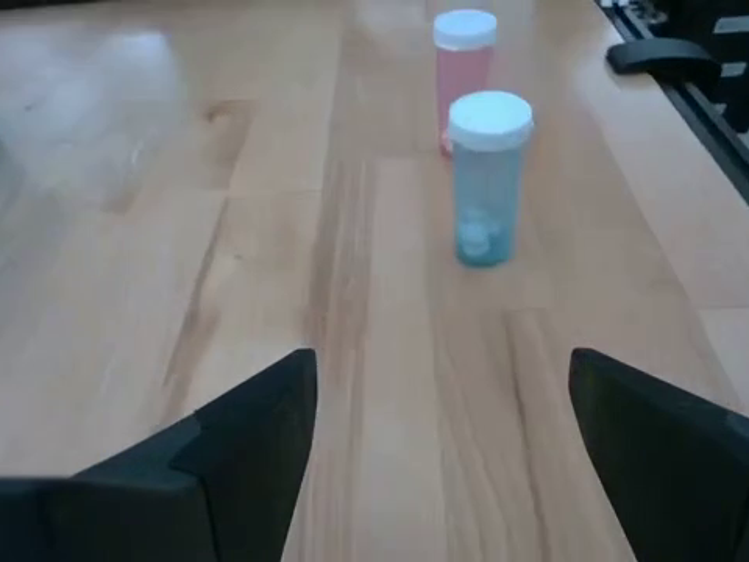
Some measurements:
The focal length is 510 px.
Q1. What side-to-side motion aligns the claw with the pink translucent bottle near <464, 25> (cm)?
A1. right: 1.6 cm

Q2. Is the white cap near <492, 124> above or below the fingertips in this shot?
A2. above

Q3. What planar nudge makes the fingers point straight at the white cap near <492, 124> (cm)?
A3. right: 1.8 cm, up: 4.9 cm

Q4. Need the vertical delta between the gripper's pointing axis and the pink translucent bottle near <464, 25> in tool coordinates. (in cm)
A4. up: 8.6 cm

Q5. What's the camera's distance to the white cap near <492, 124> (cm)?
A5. 15.6 cm

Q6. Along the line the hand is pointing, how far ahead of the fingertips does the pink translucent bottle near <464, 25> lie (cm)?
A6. 13.6 cm

